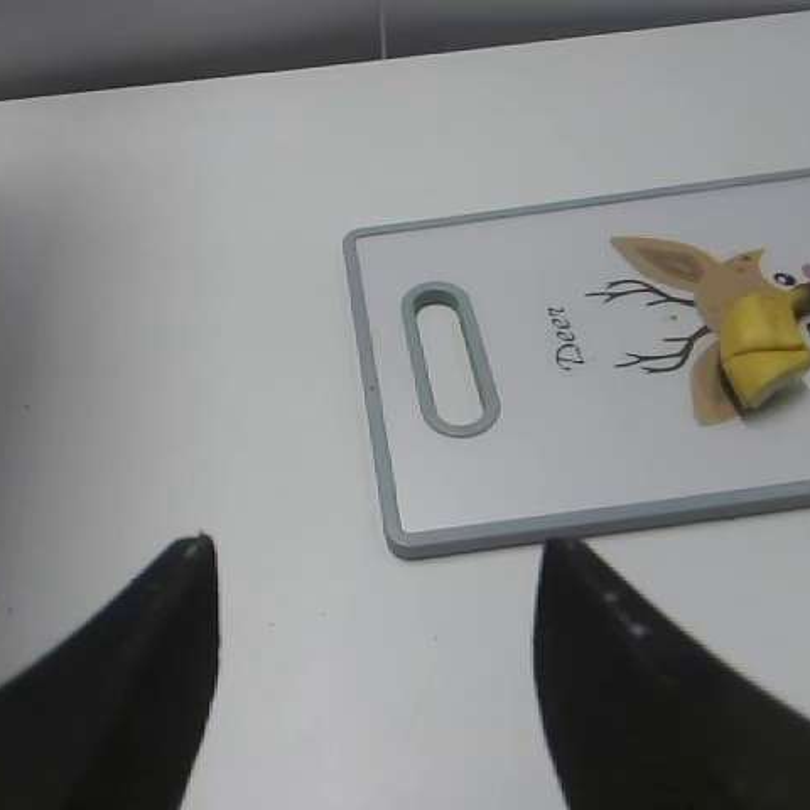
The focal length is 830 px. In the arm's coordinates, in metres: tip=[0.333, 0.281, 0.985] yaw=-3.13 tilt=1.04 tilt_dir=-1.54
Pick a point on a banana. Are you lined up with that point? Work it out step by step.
Banana: pixel (761, 333)
Spot straight below the gripper: below the picture
Error right in the picture ≈ 0.186 m
Error up in the picture ≈ 0.223 m
Picture right, in the arm's axes = (cos(yaw), sin(yaw)) = (cos(-3.13), sin(-3.13)) = (-1.000, -0.012)
Picture up, in the arm's axes = (-sin(yaw), cos(yaw)) = (0.012, -1.000)
Move = error right · picture right + error up · picture up = 0.186 · (-1.000, -0.012) + 0.223 · (0.012, -1.000) = (-0.183, -0.225) m
Target = tip + move = (0.333, 0.281) + (-0.183, -0.225) = (0.150, 0.056) m
Distance to move = √((-0.183)² + (-0.225)²) = 0.290 m
Lined up (within 0.02 m)? 0.290 ≥ 0.02, so no
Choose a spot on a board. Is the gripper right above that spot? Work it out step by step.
Board: pixel (525, 490)
Spot straight below the gripper: below the picture
Error right in the picture ≈ 0.070 m
Error up in the picture ≈ 0.157 m
Picture right, in the arm's axes = (cos(yaw), sin(yaw)) = (cos(-3.13), sin(-3.13)) = (-1.000, -0.012)
Picture up, in the arm's axes = (-sin(yaw), cos(yaw)) = (0.012, -1.000)
Move = error right · picture right + error up · picture up = 0.070 · (-1.000, -0.012) + 0.157 · (0.012, -1.000) = (-0.068, -0.158) m
Target = tip + move = (0.333, 0.281) + (-0.068, -0.158) = (0.265, 0.123) m
Distance to move = √((-0.068)² + (-0.158)²) = 0.172 m
Lined up (within 0.02 m)? 0.172 ≥ 0.02, so no
